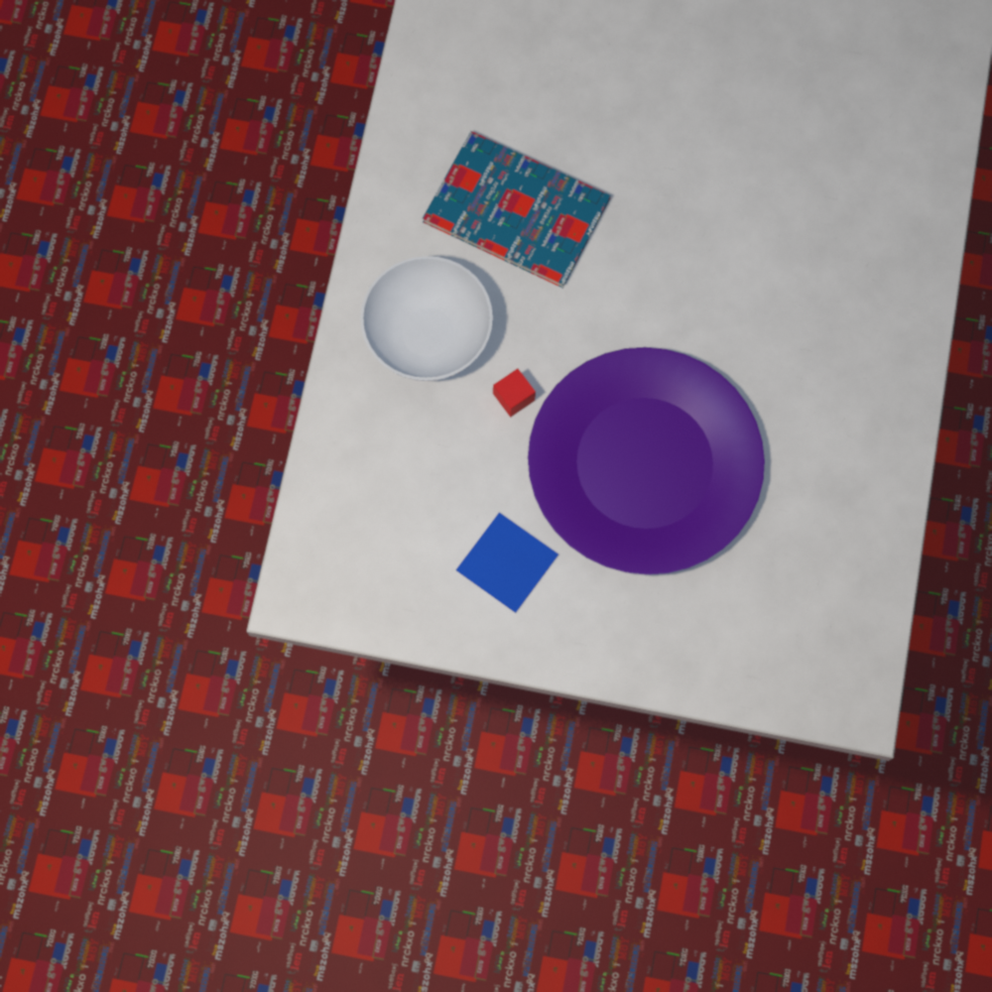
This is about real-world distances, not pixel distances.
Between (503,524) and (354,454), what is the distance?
0.189 m

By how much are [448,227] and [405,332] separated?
0.454ft

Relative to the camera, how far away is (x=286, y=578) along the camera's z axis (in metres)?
2.070

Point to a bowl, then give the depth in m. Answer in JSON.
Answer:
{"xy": [427, 318], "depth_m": 2.147}

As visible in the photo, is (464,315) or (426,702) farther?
(426,702)

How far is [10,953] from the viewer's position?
2.747m

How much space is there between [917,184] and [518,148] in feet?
1.571

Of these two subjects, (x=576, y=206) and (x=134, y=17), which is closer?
(x=576, y=206)

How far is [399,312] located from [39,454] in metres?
1.024

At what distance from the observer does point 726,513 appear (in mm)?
2078

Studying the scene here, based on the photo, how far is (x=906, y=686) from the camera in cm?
285.6

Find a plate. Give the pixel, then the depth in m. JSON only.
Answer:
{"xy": [646, 460], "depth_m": 2.103}

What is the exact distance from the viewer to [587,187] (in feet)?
7.160

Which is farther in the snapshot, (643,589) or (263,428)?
(263,428)

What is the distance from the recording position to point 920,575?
2903mm

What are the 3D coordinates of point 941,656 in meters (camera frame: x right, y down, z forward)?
(0.696, 0.250, 2.869)

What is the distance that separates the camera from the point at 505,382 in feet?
6.872

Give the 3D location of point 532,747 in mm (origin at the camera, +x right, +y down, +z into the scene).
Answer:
(56, 387, 2830)

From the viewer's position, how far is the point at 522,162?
7.188ft
